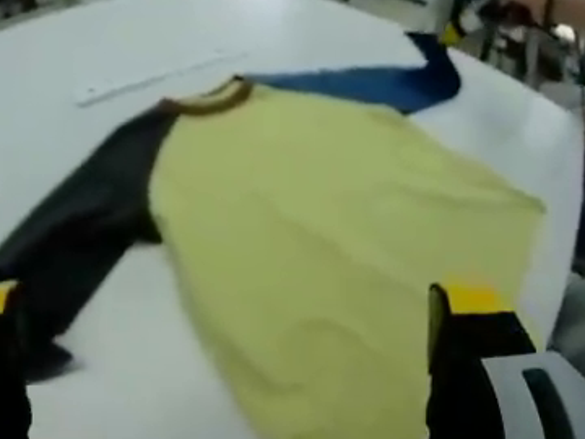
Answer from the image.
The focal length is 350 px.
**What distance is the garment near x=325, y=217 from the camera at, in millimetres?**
roughly 302mm

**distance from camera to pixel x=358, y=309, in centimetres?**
roughly 24.9cm

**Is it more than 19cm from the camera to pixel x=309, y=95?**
yes

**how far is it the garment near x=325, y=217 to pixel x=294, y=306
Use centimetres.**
roughly 9.0cm

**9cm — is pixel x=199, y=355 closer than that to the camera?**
no

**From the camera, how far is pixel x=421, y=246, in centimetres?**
roughly 29.3cm

